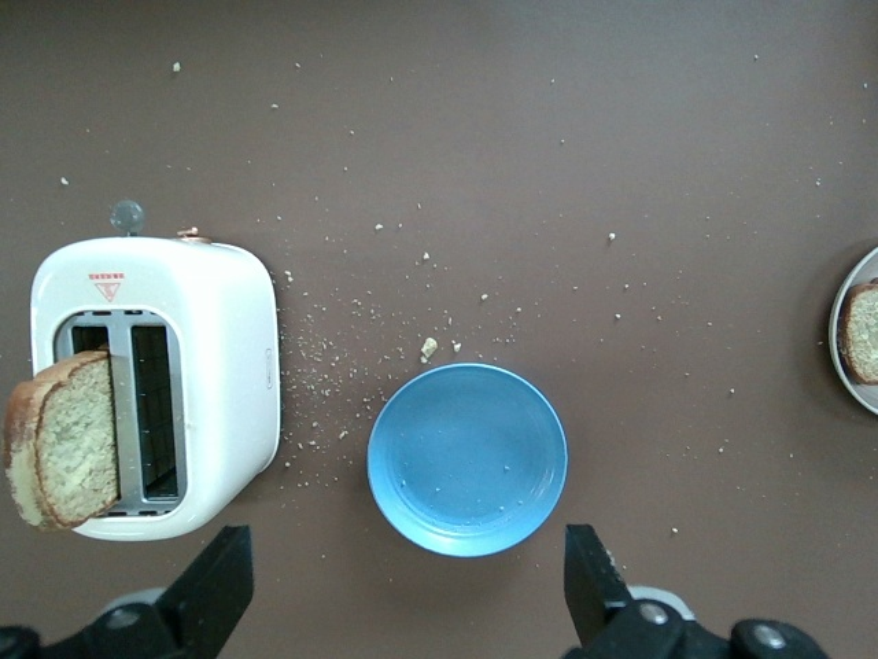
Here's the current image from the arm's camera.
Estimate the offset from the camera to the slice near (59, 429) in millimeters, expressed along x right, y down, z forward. -238, 58, 327
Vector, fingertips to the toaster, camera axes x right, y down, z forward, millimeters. -171, -81, 202
